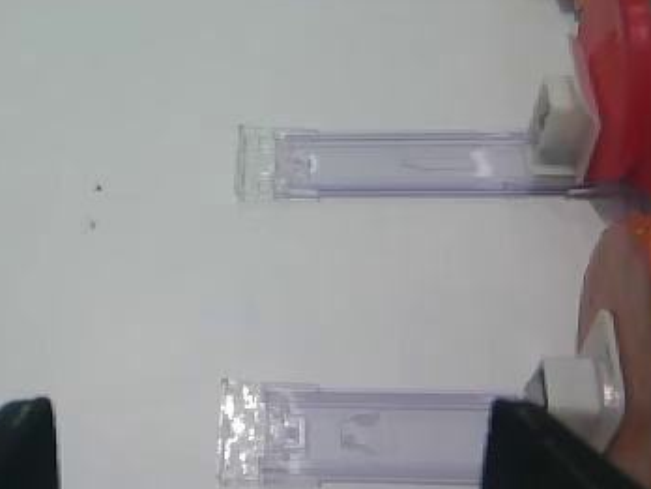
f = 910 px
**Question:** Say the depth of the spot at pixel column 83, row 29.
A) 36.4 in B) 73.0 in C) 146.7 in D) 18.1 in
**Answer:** D) 18.1 in

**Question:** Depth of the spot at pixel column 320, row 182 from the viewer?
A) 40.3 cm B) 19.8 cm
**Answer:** A) 40.3 cm

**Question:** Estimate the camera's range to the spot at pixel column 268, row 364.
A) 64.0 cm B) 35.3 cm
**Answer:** B) 35.3 cm

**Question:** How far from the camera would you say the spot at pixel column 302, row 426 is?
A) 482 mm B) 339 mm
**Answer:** B) 339 mm

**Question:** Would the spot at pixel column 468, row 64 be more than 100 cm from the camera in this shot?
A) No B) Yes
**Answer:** A) No

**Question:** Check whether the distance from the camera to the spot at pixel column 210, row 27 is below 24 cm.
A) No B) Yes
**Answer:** A) No

